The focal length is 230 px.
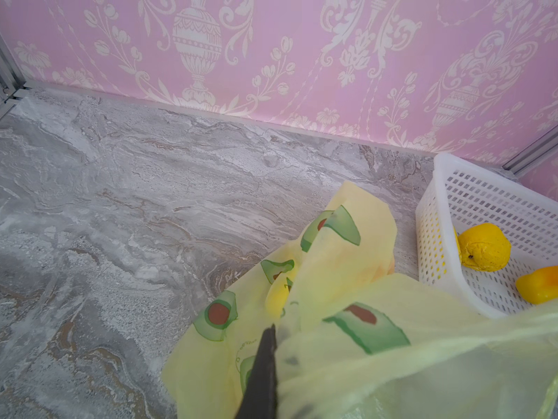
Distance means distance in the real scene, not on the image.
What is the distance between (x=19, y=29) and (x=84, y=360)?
0.49 m

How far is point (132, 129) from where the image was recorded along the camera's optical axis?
0.40 m

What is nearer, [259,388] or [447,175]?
[259,388]

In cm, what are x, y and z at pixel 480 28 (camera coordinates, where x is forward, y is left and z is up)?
(41.2, -35.5, 29.8)

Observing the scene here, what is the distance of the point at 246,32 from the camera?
1.292 feet

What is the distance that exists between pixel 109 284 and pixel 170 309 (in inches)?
2.85

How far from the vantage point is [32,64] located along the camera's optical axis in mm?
407

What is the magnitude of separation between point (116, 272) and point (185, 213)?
0.342 feet

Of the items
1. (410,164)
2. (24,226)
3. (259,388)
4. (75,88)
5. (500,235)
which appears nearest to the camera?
(259,388)

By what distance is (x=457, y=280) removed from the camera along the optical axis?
0.851 ft

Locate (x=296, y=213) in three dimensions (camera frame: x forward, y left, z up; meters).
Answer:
(0.387, -0.029, -0.006)

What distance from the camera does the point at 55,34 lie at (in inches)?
14.85

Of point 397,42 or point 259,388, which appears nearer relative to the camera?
point 259,388

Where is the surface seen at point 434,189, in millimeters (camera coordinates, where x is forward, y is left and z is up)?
(383, -252, 31)

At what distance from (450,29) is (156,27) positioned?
1.652 ft

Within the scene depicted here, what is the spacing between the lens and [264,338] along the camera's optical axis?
0.258ft

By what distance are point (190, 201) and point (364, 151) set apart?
391 mm

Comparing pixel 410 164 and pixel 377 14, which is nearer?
pixel 377 14

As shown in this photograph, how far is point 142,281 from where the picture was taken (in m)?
0.27

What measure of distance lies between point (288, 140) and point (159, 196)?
0.27 metres

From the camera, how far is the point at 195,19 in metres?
0.38

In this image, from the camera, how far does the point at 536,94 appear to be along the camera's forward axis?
0.52m

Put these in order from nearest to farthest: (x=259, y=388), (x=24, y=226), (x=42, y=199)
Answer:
(x=259, y=388), (x=24, y=226), (x=42, y=199)
